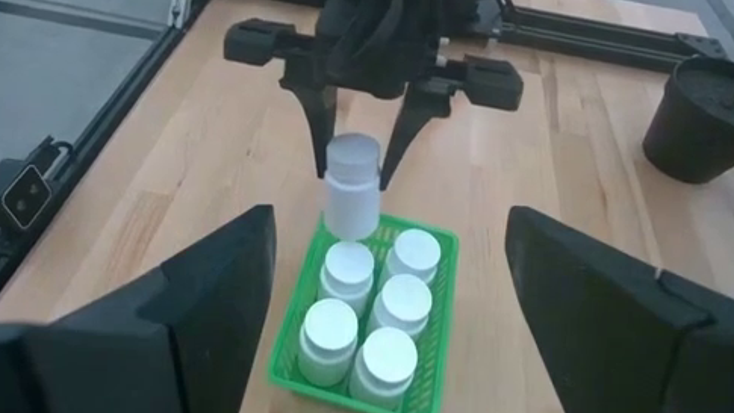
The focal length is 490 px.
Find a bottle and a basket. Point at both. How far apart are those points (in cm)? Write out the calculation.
Bottle: pixel (351, 177), depth ≈ 32.9 cm
Basket: pixel (285, 377), depth ≈ 33.2 cm
Difference in the image plane ≈ 14.3 cm
Depth difference = 33.2 - 32.9 = 0.3 cm
Straight-line distance = √(difference in the image plane² + depth difference²) = √(14.3² + 0.3²) = 14.3 cm
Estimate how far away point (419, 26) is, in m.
0.246
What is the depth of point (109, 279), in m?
0.410
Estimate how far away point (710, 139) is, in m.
0.488
